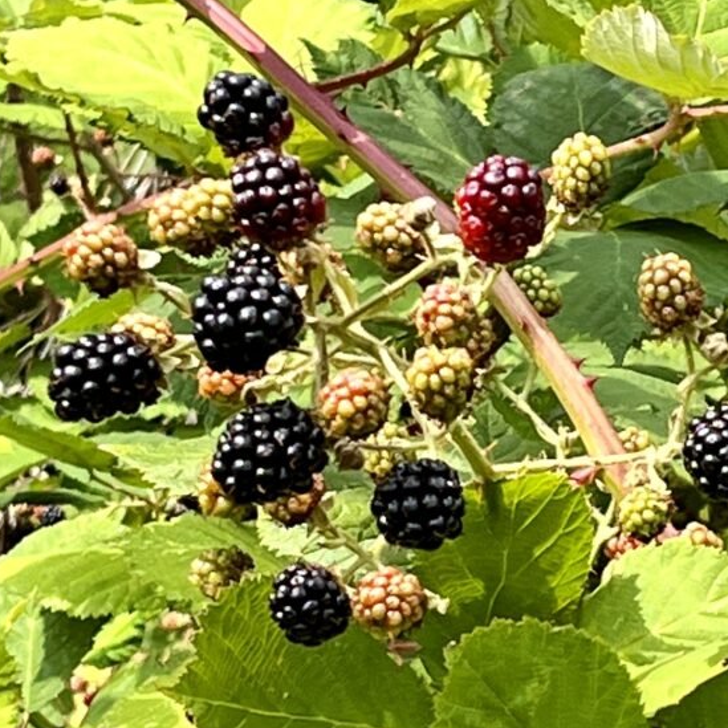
**Question:** the ripe black blackberry @ column 104, row 377 broader than 4 cm
**Answer:** nope

**Question:** How wide is the blackberry @ column 268, row 454, so I know how far to open the claw?
**Answer:** approx. 2.0 cm

**Question:** What is the direct line distance between the ripe black blackberry @ column 104, row 377 and the blackberry @ column 268, row 454?
**Answer:** approx. 4.6 cm

